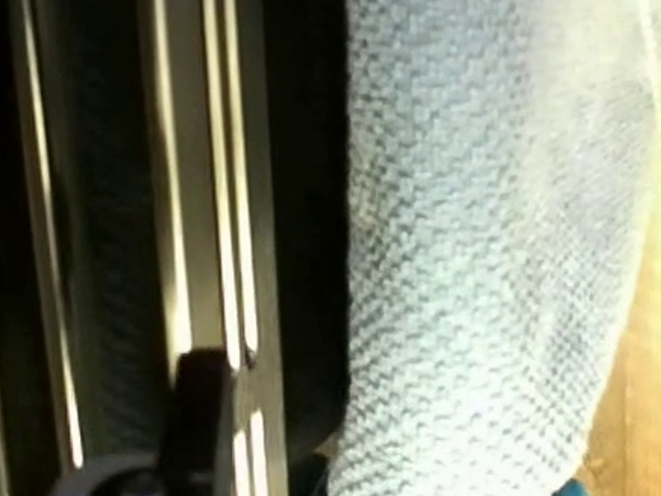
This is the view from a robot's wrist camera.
(1) Can you tell how far the light blue towel located at column 476, row 207 is from the camera?
[A] 9.4 inches
[B] 15.3 inches
Solution: [A]
(2) The spot at column 555, row 260 closer than the spot at column 504, row 184?
[A] Yes
[B] No
Solution: [B]
(3) the spot at column 68, row 255 further than 5 inches from cam
[A] No
[B] Yes
Solution: [B]
(4) How far back from the lens is the spot at column 100, row 260?
[A] 4.5 inches
[B] 2.4 inches
[C] 8.2 inches
Solution: [C]
(5) Please determine how far apart the spot at column 564, row 375 and the light blue towel located at column 476, row 207 are.
[A] 2.7 inches
[B] 5.4 inches
Solution: [A]
(6) Can you measure the spot at column 504, row 184 to the spot at column 555, row 260?
[A] 1.7 inches
[B] 4.3 inches
[C] 2.7 inches
Solution: [C]
(7) Need to know if the spot at column 516, row 204 is further from the camera than the spot at column 564, row 375.
[A] No
[B] Yes
Solution: [A]
(8) Now find how far the spot at column 496, row 126 is from the spot at column 68, row 255.
[A] 2.5 inches
[B] 3.8 inches
[C] 1.6 inches
Solution: [B]
